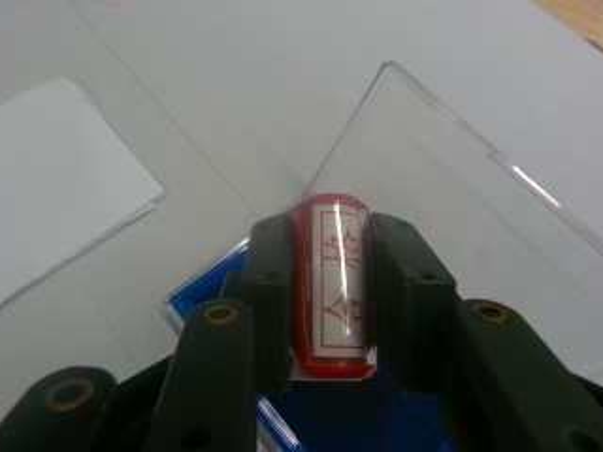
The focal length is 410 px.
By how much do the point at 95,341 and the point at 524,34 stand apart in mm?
359

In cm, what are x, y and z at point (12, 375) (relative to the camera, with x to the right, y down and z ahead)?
(-12.8, 6.6, 17.6)

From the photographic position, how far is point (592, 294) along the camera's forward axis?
23.0 cm

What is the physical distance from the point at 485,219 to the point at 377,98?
0.103m

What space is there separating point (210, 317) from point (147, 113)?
0.207m

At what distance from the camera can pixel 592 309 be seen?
226 millimetres

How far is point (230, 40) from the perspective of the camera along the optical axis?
0.279 m

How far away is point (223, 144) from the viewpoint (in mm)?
241

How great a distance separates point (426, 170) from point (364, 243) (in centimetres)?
16.7

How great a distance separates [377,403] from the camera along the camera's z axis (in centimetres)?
17.7

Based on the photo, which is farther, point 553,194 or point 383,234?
point 553,194

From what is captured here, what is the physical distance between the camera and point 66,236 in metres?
0.205

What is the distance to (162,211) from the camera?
218mm

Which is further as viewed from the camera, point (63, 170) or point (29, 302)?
point (63, 170)

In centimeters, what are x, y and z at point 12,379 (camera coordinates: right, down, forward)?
(-12.7, 6.8, 17.5)

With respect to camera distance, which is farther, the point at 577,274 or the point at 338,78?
the point at 338,78

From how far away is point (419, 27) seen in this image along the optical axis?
1.005 feet

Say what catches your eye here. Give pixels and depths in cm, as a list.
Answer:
- red stamp (330, 281): 9.4 cm
